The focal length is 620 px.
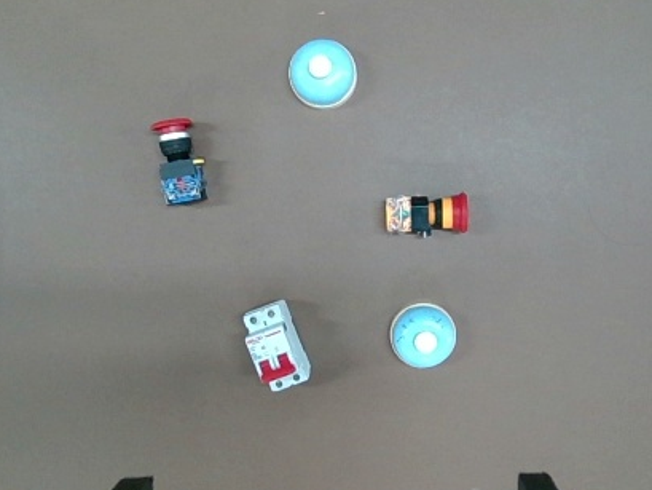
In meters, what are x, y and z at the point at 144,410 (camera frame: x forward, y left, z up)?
(0.632, 0.182, -0.167)

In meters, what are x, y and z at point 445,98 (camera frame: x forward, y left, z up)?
(0.588, -0.115, 0.141)

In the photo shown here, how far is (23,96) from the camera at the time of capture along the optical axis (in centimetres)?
62.3

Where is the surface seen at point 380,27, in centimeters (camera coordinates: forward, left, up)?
(59.0, -5.2, 20.6)

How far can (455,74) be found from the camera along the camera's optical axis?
586 millimetres

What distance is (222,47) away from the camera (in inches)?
23.77

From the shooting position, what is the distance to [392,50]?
0.590 m

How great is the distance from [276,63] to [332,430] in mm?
364

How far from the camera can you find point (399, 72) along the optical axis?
1.937ft

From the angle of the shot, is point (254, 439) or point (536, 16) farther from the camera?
point (254, 439)

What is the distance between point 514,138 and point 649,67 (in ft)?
0.478

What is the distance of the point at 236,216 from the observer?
2.009 ft

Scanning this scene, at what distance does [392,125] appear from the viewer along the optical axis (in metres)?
0.594

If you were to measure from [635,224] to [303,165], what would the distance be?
328 mm

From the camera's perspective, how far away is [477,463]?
0.606 m

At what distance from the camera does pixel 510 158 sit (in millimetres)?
586

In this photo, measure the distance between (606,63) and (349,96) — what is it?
0.813 ft

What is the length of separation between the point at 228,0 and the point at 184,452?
446mm

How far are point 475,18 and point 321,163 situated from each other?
0.662ft

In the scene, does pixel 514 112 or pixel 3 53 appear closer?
pixel 514 112
